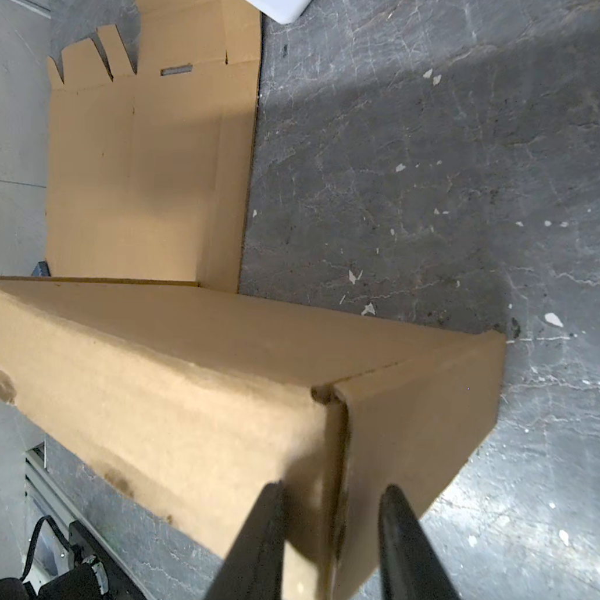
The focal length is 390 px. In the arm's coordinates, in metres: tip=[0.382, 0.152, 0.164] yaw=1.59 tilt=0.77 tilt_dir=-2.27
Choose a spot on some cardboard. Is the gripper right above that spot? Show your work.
Cardboard: pixel (205, 393)
Where the gripper would land: (329, 503)
Error right in the picture ≈ -0.033 m
Error up in the picture ≈ 0.022 m
Picture right, in the arm's axes = (cos(yaw), sin(yaw)) = (cos(1.59), sin(1.59)) = (-0.019, 1.000)
Picture up, in the arm's axes = (-sin(yaw), cos(yaw)) = (-1.000, -0.019)
Move = error right × picture right + error up × picture up = -0.033 × (-0.019, 1.000) + 0.022 × (-1.000, -0.019) = (-0.021, -0.033) m
Goal = tip + move = (0.382, 0.152) + (-0.021, -0.033) = (0.361, 0.119) m
Length of the move = √((-0.021)² + (-0.033)²) = 0.039 m
Lined up (within 0.02 m)? 0.039 ≥ 0.02, so no
